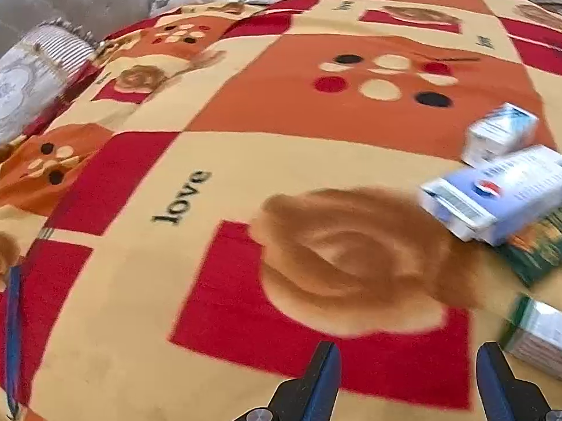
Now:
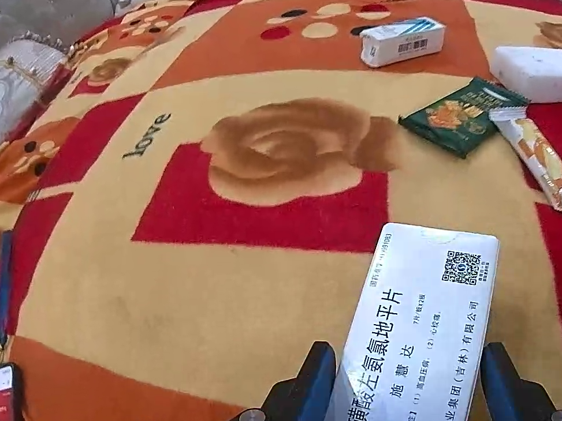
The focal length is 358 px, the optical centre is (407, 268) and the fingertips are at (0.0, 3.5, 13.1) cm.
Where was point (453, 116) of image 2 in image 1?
[531, 235]
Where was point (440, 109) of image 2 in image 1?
[521, 226]
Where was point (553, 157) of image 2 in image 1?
out of view
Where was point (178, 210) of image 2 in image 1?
[225, 316]
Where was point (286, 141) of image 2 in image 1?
[354, 249]
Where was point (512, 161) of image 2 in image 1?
out of view
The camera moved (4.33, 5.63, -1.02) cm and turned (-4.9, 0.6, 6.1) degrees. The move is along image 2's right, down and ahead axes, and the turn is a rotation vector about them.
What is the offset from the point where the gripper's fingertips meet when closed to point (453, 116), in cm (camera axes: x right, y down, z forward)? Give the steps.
Same point in image 1: (531, 235)
Lens distortion: too large to triangulate
Depth ≈ 21.5 cm
Right of the camera ≈ 3.0 cm
Down from the camera ≈ -9.8 cm
Offset = (right, down, depth) − fingertips = (3.0, -9.8, 21.5) − (0.0, 3.5, 13.1) = (3.0, -13.3, 8.4) cm
If I closed now, would that point be between the fingertips? no
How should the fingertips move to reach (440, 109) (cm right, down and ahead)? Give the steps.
Same point in image 1: (521, 226)
Lens distortion: too large to triangulate
Depth ≈ 21.8 cm
Right of the camera ≈ 2.2 cm
Down from the camera ≈ -10.4 cm
Offset = (right, down, depth) − fingertips = (2.2, -10.4, 21.8) − (0.0, 3.5, 13.1) = (2.2, -13.9, 8.7) cm
If I closed now, would that point be between the fingertips? no
